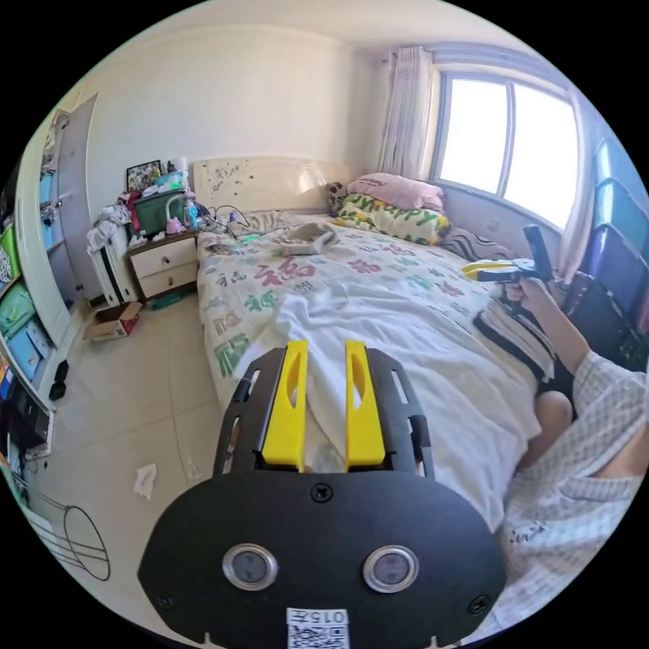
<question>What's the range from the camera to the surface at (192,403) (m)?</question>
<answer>0.808 meters</answer>
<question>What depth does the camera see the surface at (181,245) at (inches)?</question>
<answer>50.8 inches</answer>
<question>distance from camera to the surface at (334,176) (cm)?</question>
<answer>216.5 centimeters</answer>
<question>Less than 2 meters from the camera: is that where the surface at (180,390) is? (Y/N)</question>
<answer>Y</answer>
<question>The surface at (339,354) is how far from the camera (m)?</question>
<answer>0.439 meters</answer>
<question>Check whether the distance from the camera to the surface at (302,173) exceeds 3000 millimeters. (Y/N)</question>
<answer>N</answer>
